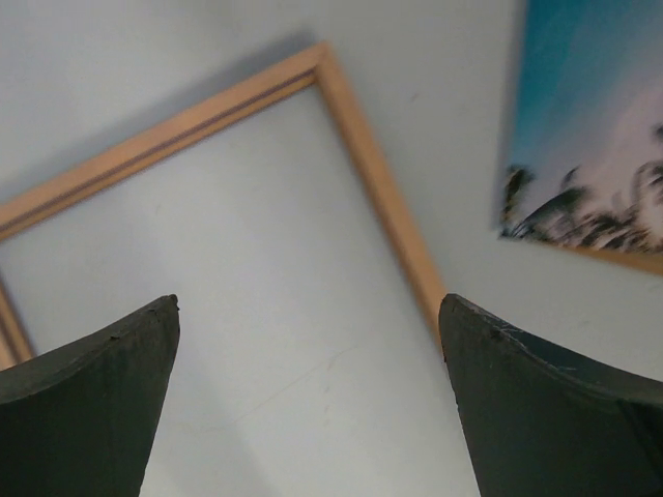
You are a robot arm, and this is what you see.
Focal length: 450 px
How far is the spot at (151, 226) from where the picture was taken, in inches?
13.7 inches

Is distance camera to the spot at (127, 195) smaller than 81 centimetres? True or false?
True

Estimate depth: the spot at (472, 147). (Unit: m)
0.339 metres

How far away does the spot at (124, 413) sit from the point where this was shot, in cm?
10.4 centimetres

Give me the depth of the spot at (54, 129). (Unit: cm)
34.8 centimetres

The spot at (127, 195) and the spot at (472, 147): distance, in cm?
27.0 centimetres

